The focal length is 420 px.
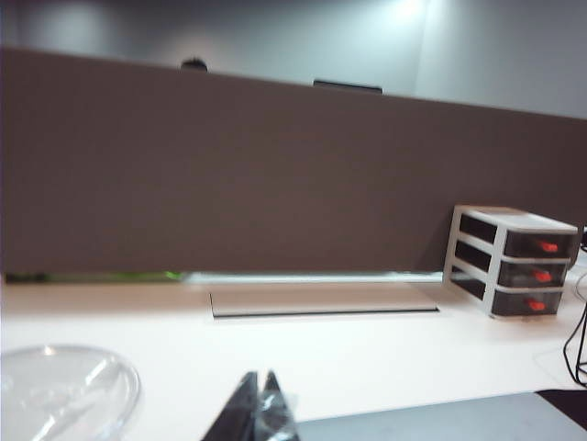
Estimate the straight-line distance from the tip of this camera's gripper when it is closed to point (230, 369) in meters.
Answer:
0.405

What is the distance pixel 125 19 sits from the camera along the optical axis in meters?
3.329

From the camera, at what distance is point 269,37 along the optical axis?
3.526m

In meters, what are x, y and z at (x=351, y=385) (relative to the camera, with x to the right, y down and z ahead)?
(0.056, 0.182, 0.464)

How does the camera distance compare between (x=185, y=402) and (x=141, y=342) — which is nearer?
(x=185, y=402)

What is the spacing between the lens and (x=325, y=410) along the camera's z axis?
0.419 m

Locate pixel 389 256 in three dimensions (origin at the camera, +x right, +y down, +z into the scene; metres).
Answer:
(0.166, 0.066, 0.784)

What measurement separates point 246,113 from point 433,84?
334.1cm

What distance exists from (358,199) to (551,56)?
7.907 feet

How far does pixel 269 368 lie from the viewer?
47.9cm

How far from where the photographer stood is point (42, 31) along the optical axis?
128.44 inches

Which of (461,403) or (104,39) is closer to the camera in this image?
(461,403)

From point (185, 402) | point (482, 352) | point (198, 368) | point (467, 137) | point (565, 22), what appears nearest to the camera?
point (185, 402)

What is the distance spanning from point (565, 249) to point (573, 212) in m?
0.251

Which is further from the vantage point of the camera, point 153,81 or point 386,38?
point 386,38

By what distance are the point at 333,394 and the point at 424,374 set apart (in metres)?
0.126

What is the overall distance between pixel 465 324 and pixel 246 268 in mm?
366

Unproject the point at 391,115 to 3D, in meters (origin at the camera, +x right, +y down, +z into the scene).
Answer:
(0.151, -0.179, 0.701)

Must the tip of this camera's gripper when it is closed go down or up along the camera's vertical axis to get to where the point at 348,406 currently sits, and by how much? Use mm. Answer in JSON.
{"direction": "down", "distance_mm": 152}

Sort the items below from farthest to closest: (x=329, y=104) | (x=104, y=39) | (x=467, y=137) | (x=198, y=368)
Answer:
(x=104, y=39), (x=467, y=137), (x=329, y=104), (x=198, y=368)

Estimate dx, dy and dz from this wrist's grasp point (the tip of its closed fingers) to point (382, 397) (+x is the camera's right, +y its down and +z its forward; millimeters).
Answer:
(97, 150, 354)

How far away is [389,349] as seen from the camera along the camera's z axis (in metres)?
0.549

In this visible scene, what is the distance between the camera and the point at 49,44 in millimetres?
3303

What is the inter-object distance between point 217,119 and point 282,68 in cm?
319.7

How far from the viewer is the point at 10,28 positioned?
320.2 cm

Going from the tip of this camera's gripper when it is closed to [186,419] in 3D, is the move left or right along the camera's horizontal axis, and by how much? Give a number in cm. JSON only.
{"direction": "left", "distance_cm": 9.7}

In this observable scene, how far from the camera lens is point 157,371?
1.491ft
